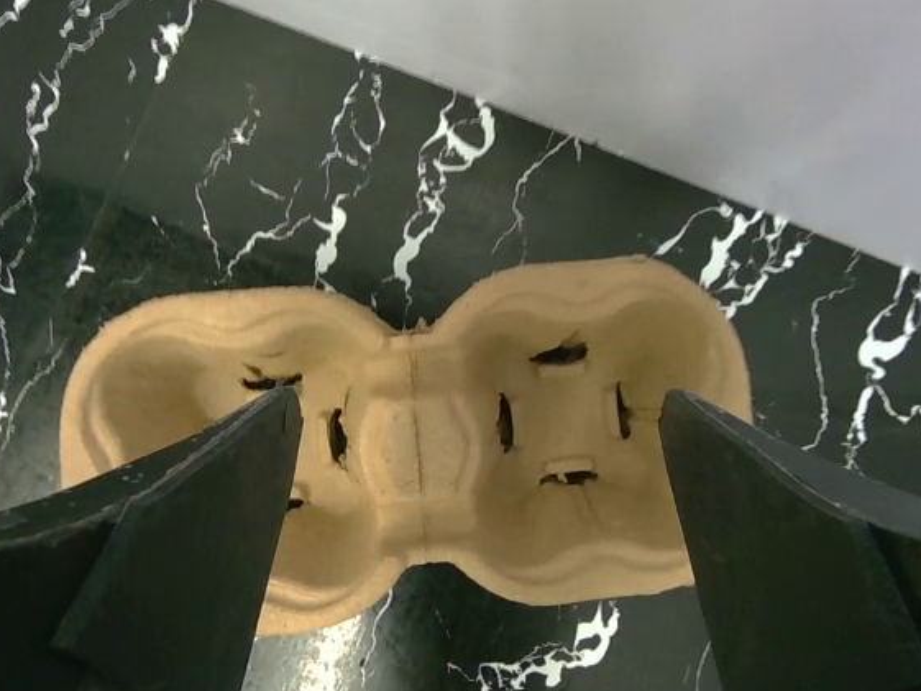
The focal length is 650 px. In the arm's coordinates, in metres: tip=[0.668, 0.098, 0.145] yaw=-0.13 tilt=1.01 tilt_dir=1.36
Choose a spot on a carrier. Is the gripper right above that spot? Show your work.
Carrier: at (414, 442)
Spot straight below the gripper: (460, 403)
Gap right in the picture ≈ -0.015 m
Gap up in the picture ≈ -0.012 m
Picture right, in the arm's axes = (cos(yaw), sin(yaw)) = (cos(-0.13), sin(-0.13)) = (0.992, -0.130)
Picture up, in the arm's axes = (-sin(yaw), cos(yaw)) = (0.130, 0.992)
Move = gap right × picture right + gap up × picture up = -0.015 × (0.992, -0.130) + (-0.012) × (0.130, 0.992) = (-0.016, -0.010) m
New position = tip + move = (0.668, 0.098) + (-0.016, -0.010) = (0.652, 0.088) m
Length of the move = √((-0.016)² + (-0.010)²) = 0.019 m
Lined up (within 0.02 m)? 0.019 < 0.02, so yes
